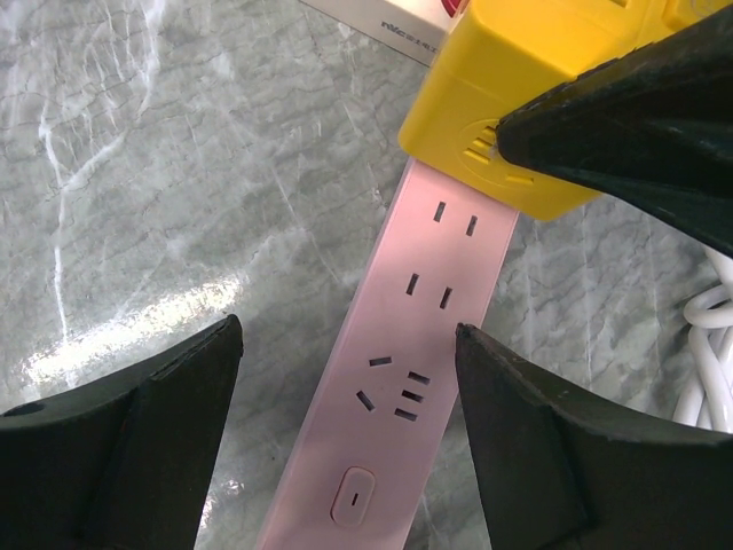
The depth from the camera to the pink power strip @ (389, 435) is 14.3 cm.
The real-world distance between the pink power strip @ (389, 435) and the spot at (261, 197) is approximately 10.2 cm.
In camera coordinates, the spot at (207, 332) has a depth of 12.8 cm.
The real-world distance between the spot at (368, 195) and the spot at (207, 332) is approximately 8.9 cm.
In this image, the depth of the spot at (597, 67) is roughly 8.8 cm.
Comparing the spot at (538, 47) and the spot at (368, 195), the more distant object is the spot at (368, 195).
